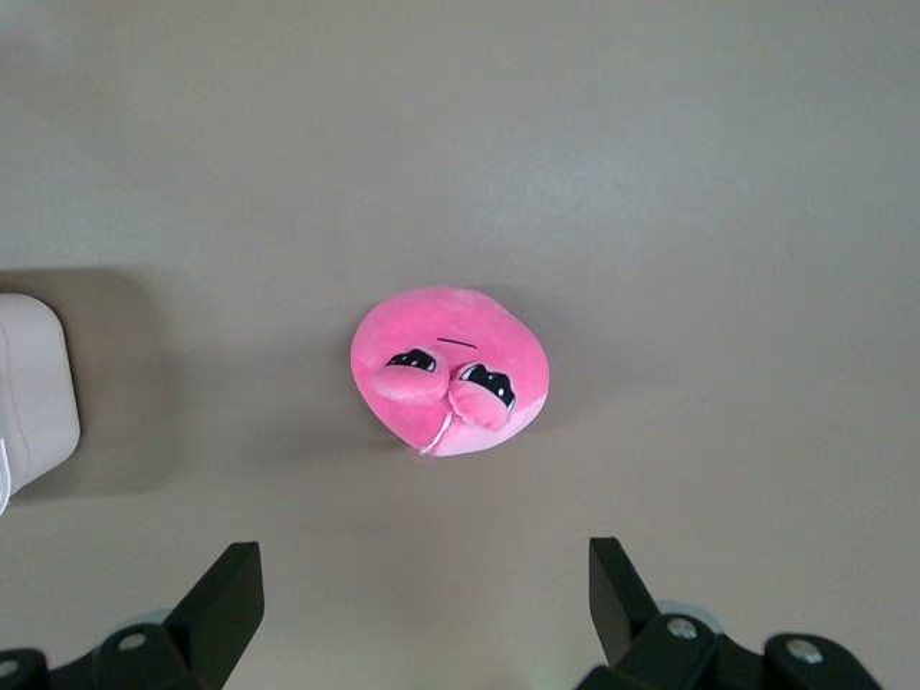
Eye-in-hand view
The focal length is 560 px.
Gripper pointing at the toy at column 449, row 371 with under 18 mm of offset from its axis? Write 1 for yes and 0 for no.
1
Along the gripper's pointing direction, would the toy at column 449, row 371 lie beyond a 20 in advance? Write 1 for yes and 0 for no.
0
